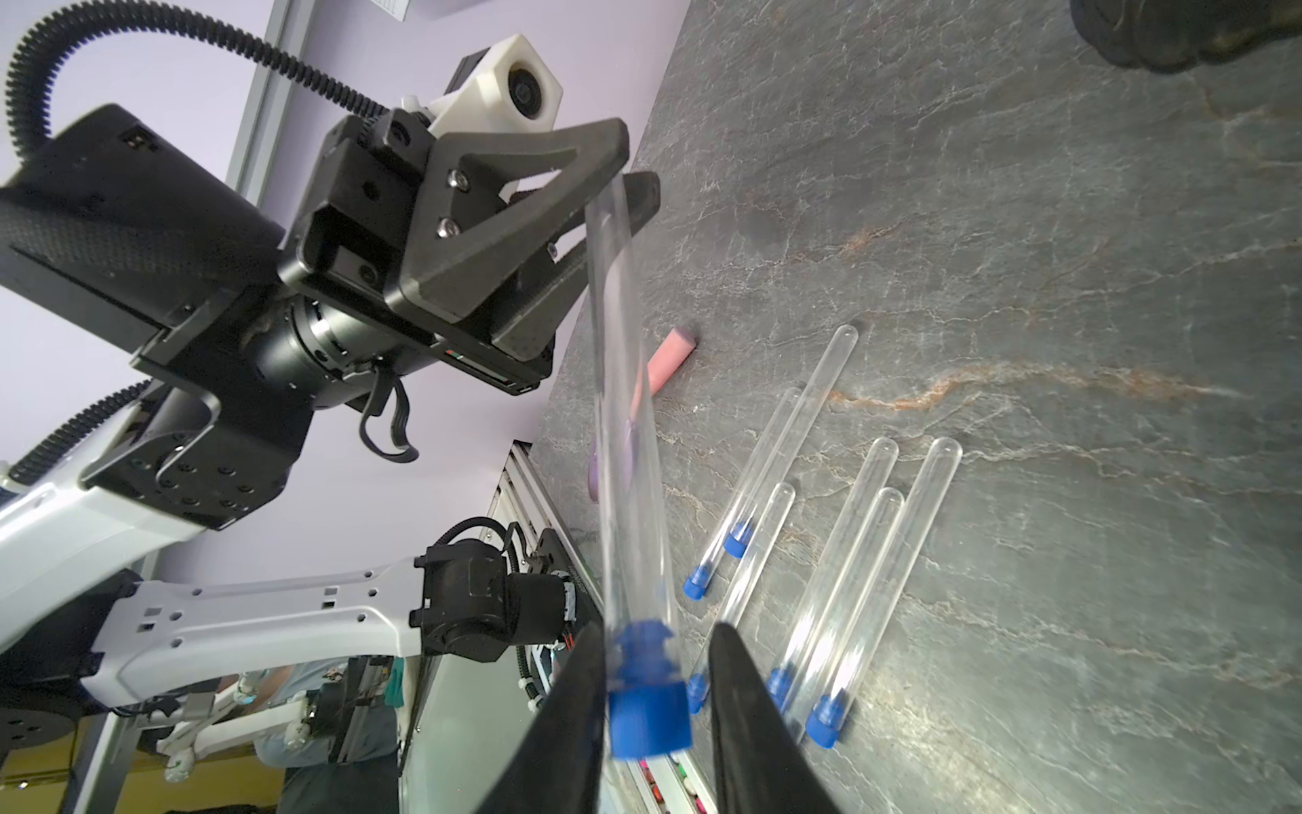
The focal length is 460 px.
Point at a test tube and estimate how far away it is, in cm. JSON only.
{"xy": [883, 589], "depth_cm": 23.6}
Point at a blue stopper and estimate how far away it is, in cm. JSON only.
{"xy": [824, 722], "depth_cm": 23.6}
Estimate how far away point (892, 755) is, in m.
0.218
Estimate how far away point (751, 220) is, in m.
0.395
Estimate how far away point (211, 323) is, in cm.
17.7
